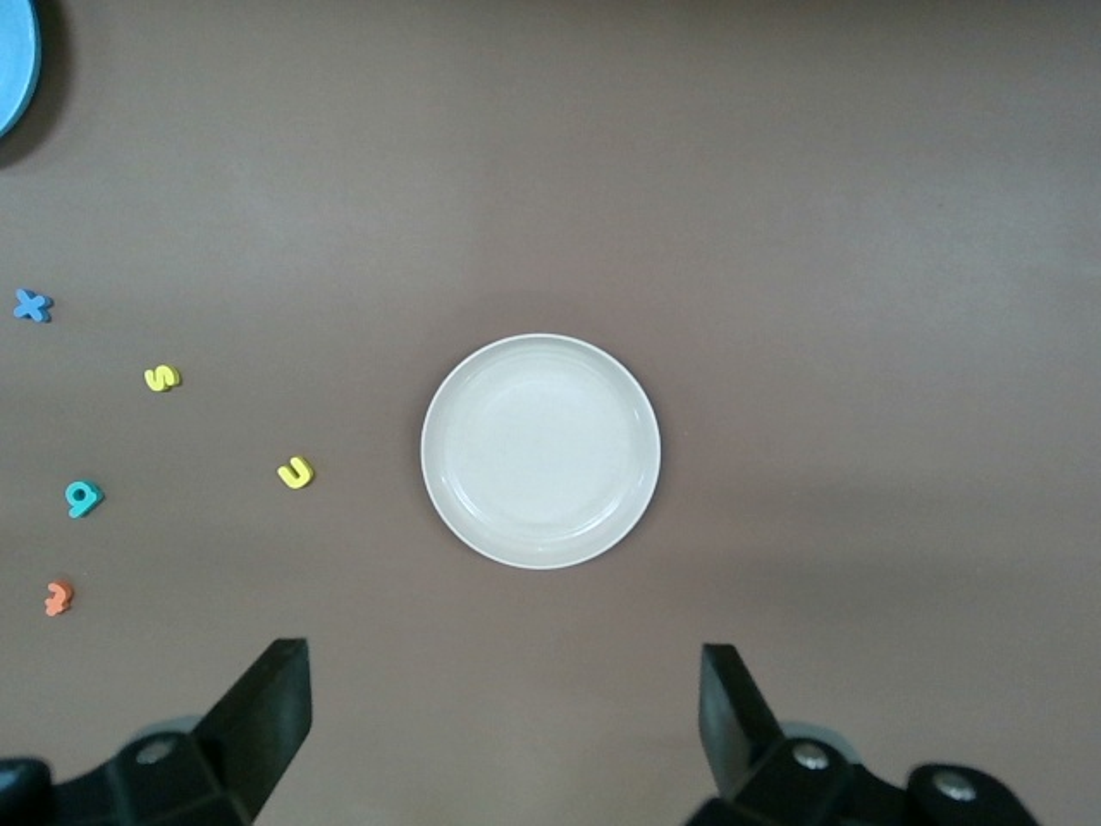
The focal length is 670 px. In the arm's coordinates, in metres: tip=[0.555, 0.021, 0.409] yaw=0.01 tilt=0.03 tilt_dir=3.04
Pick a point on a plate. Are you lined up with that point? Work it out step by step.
Plate: pixel (541, 443)
Going straight down, the gripper lands at: (551, 431)
Offset right in the image ≈ -0.009 m
Offset up in the image ≈ -0.009 m
Image right, in the arm's axes = (cos(yaw), sin(yaw)) = (cos(0.01), sin(0.01)) = (1.000, 0.010)
Image up, in the arm's axes = (-sin(yaw), cos(yaw)) = (-0.010, 1.000)
Move = offset right × image right + offset up × image up = -0.009 × (1.000, 0.010) + (-0.009) × (-0.010, 1.000) = (-0.009, -0.009) m
New position = tip + move = (0.555, 0.021) + (-0.009, -0.009) = (0.546, 0.012) m
Length of the move = √((-0.009)² + (-0.009)²) = 0.013 m
Lined up (within 0.02 m)? 0.013 < 0.02, so yes
